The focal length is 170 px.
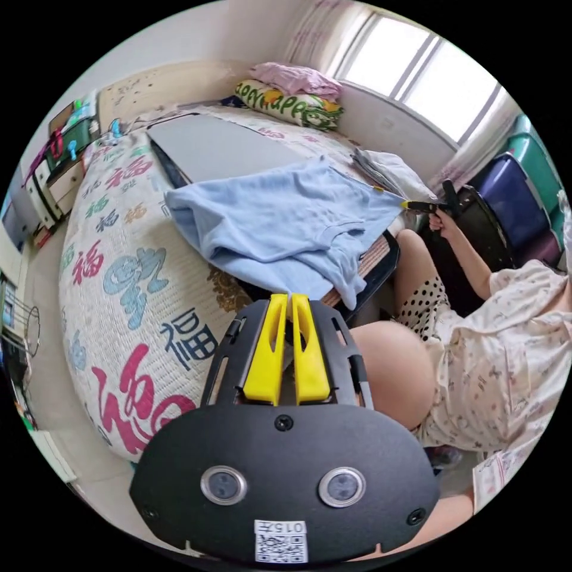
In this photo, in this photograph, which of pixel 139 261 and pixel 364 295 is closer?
pixel 139 261

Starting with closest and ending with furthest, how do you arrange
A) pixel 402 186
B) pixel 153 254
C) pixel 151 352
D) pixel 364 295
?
pixel 151 352 < pixel 153 254 < pixel 364 295 < pixel 402 186

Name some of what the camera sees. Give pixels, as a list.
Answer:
- bed [119, 286]
- blue shirt [280, 220]

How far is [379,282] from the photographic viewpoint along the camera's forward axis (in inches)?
18.21

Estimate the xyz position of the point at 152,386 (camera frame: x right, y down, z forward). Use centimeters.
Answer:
(-23.7, 16.6, 20.9)

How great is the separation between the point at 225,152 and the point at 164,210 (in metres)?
0.382

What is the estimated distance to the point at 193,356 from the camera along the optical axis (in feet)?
0.866

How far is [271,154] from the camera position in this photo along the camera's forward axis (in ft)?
1.880

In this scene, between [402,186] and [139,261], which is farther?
[402,186]

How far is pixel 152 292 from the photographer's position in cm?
28.6

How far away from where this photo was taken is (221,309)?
0.312m

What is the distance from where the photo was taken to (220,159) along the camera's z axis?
1.599ft

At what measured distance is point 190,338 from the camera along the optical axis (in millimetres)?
274

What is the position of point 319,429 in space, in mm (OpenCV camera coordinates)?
(11, 46, 45)

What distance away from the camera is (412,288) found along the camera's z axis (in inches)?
22.12

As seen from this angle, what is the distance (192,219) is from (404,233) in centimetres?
79.6

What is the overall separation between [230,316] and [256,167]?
1.749 ft

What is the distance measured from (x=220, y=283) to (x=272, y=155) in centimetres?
61.3
